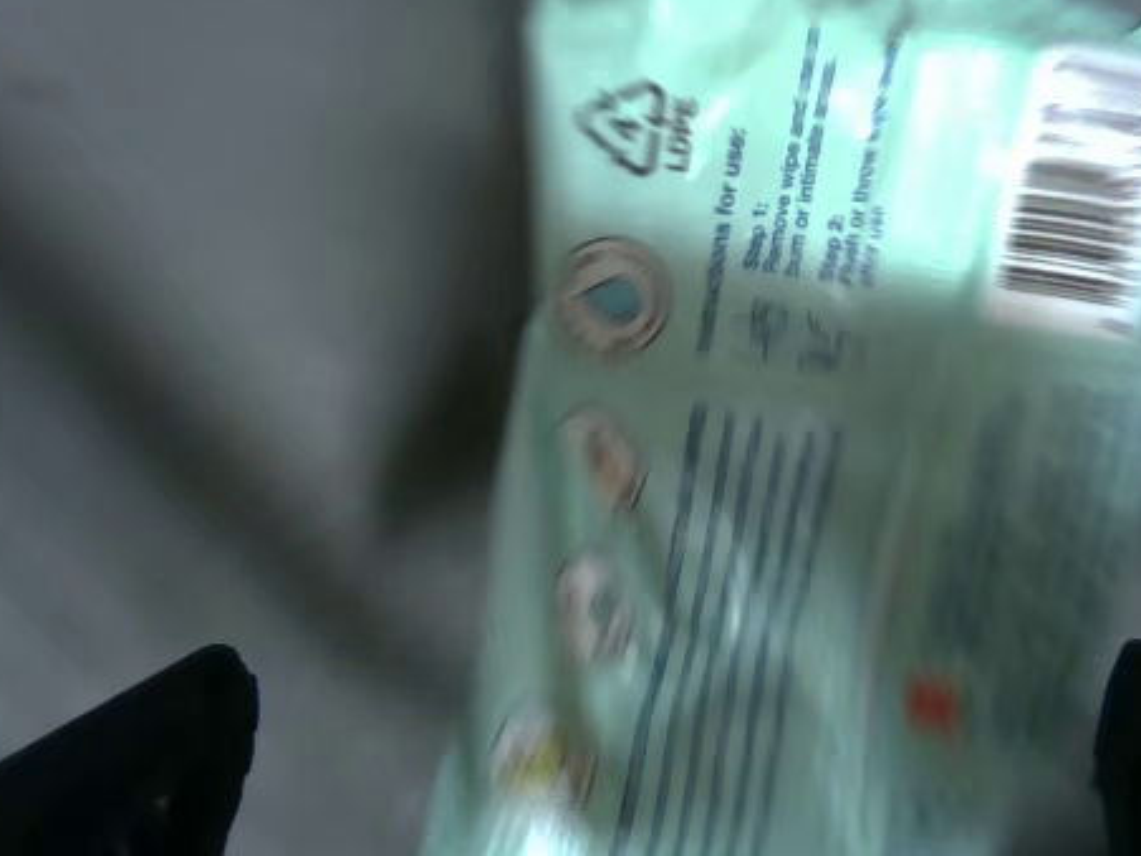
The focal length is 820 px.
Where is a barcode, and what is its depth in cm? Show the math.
Position in the image: (1071, 263)
Endpoints: (1059, 327), (1118, 53)
Apparent size = √((1118 - 1059)² + (327 - 53)²) = 280 px
Actual size ≈ 2.8 cm
Depth = focal length · actual size / apparent size = 820 · 2.8 / 280 = 8.2 cm
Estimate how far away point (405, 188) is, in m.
0.102
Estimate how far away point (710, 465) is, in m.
0.084
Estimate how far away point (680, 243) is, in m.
0.083
